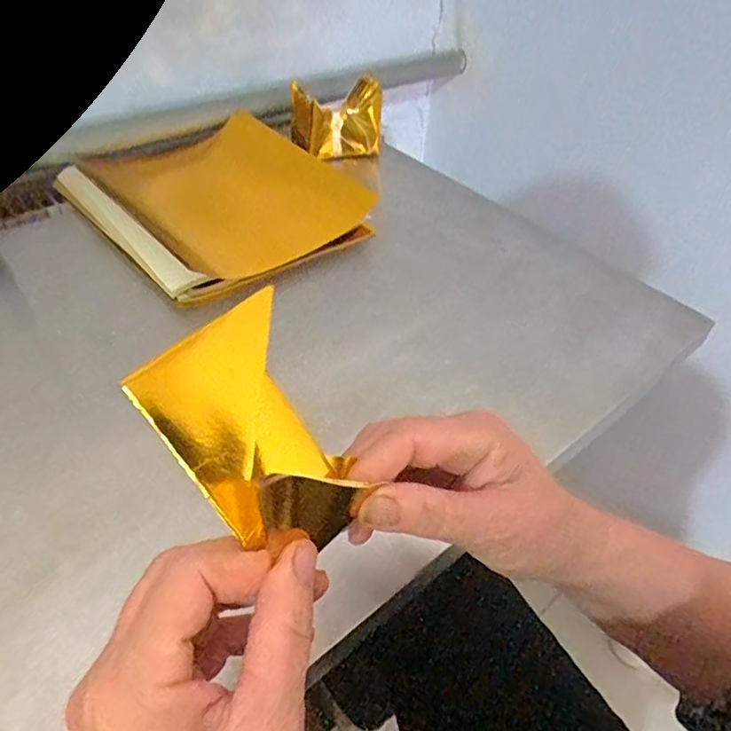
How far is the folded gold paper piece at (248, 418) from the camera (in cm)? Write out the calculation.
Edges: (189, 334), (325, 547)
Actual size: about 10.2 cm
Size in the image = sqrt((325 - 189)^2 + (547 - 334)^2) = 253 px
Focal length: about 570 px
Depth = focal length * actual size / size in the image = 570 * 10.2 / 253 = 23.0 cm
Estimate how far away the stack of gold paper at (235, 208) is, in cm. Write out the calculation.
Edges: (56, 181), (376, 202)
Actual size: about 32.3 cm
Size in the image = sqrt((376 - 56)^2 + (202 - 181)^2) = 321 px
Depth = focal length * actual size / size in the image = 570 * 32.3 / 321 = 57.4 cm
